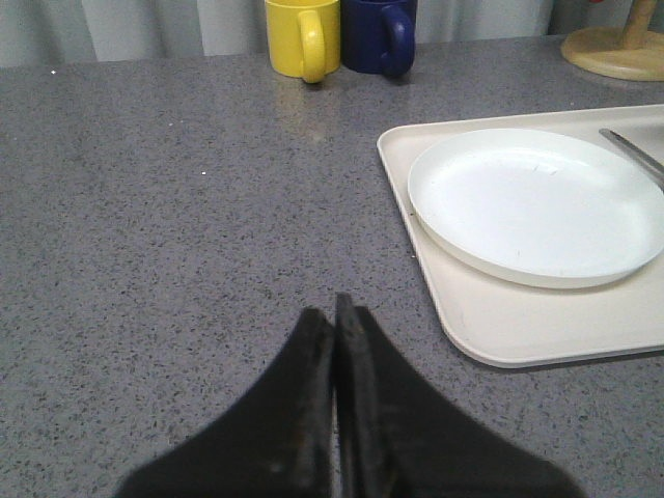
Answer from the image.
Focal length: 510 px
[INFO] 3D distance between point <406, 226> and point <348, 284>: 65 millimetres
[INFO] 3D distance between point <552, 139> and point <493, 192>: 87 millimetres
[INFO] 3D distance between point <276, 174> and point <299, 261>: 114 millimetres
